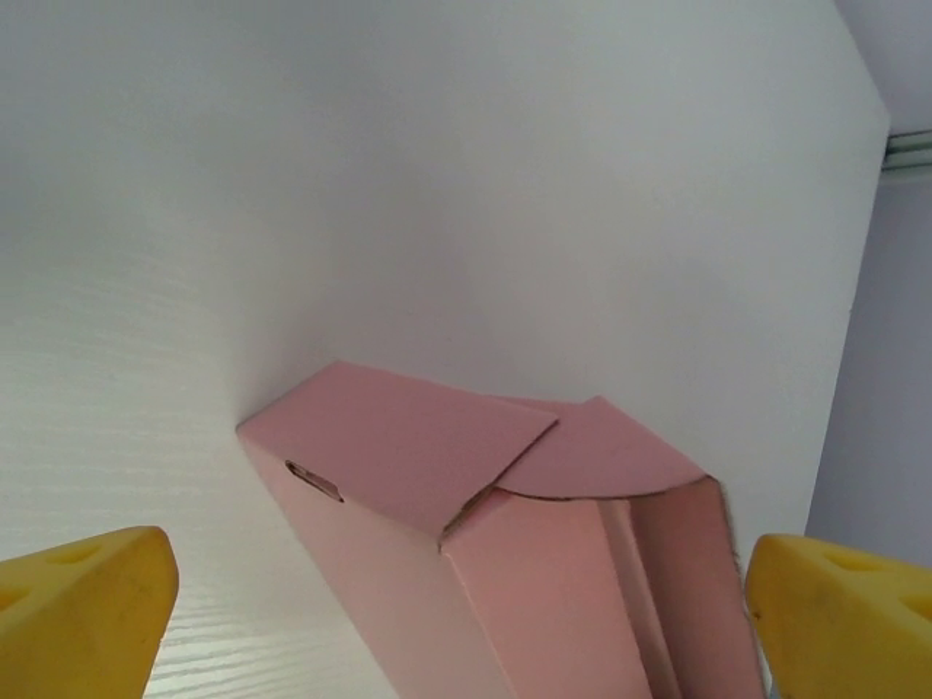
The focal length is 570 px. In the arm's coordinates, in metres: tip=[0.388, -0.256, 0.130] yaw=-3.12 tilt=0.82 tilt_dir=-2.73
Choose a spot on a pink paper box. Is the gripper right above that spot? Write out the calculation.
Pink paper box: at (516, 549)
Where the gripper would land: (423, 534)
Gap right in the picture ≈ 0.016 m
Gap up in the picture ≈ -0.006 m
Picture right, in the arm's axes = (cos(yaw), sin(yaw)) = (cos(-3.12), sin(-3.12)) = (-1.000, -0.022)
Picture up, in the arm's axes = (-sin(yaw), cos(yaw)) = (0.022, -1.000)
Move = gap right × picture right + gap up × picture up = 0.016 × (-1.000, -0.022) + (-0.006) × (0.022, -1.000) = (-0.016, 0.006) m
New position = tip + move = (0.388, -0.256) + (-0.016, 0.006) = (0.372, -0.250) m
Length of the move = √((-0.016)² + 0.006²) = 0.017 m
Lined up (within 0.02 m)? 0.017 < 0.02, so yes
